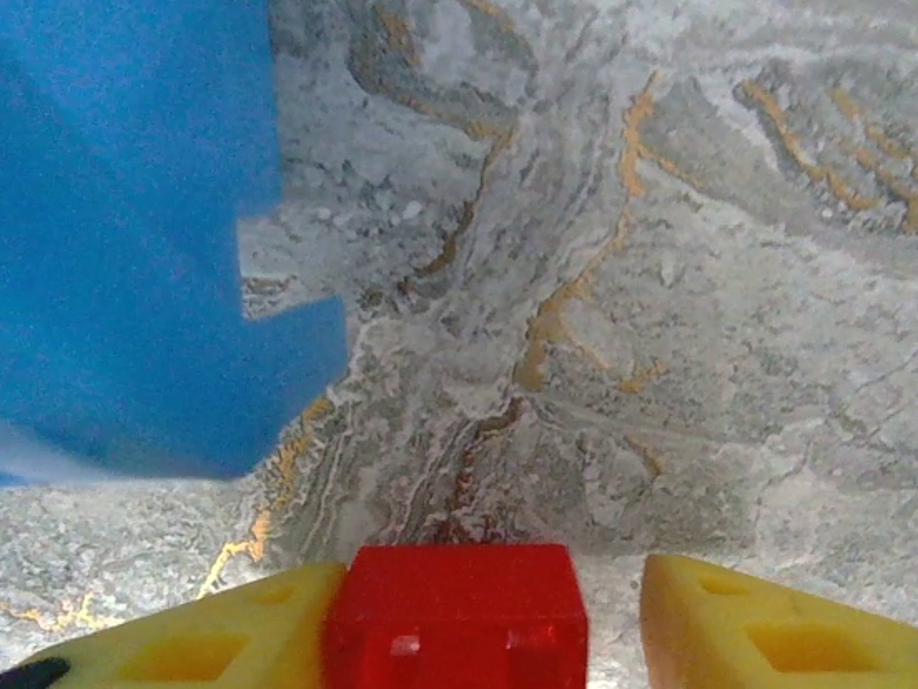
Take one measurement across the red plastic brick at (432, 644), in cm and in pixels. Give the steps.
True size ≈ 3.1 cm
Opposite edges: (325, 644), (586, 644)
Size in pixels = 586 − 325 = 261 px
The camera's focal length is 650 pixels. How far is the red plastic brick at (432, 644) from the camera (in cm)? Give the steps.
Distance from the camera = focal length × true size / size in pixels = 650 × 3.1 / 261 = 7.7 cm
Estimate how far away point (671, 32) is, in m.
0.09
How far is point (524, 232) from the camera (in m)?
0.09
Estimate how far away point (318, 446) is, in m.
0.10
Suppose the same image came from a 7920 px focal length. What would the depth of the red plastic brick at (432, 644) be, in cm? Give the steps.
Distance from the camera = focal length × true size / size in pixels = 7920 × 3.1 / 261 = 94.1 cm
